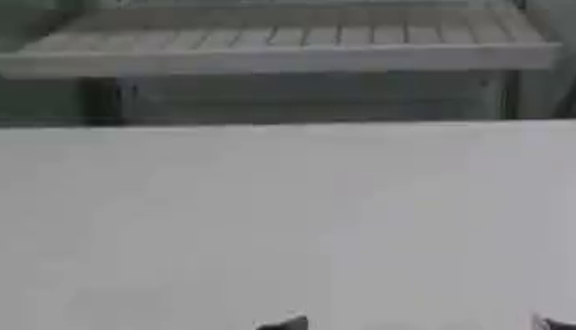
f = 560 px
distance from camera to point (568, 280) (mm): 260
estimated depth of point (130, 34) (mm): 1039
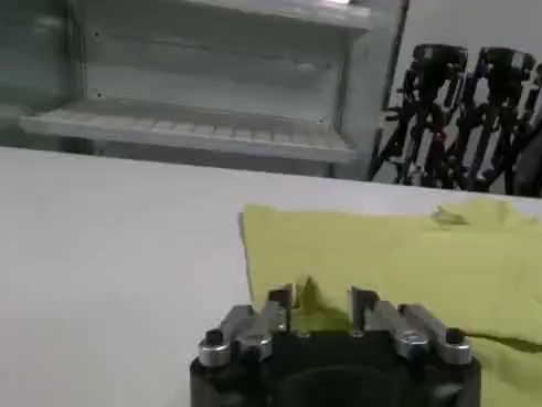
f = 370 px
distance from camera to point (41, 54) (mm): 1097
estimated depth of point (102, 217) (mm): 399
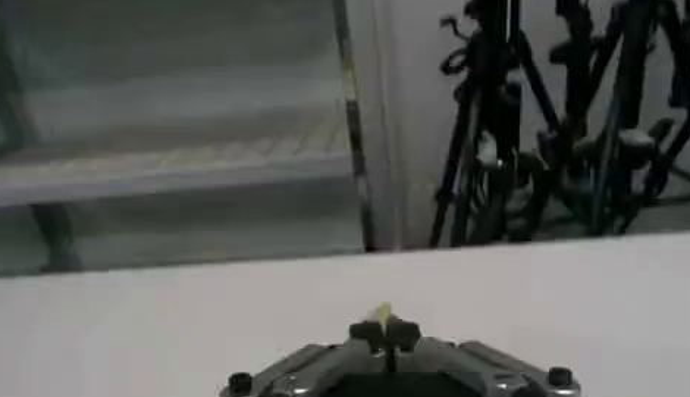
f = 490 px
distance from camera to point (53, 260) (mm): 1396
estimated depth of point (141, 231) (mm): 1344
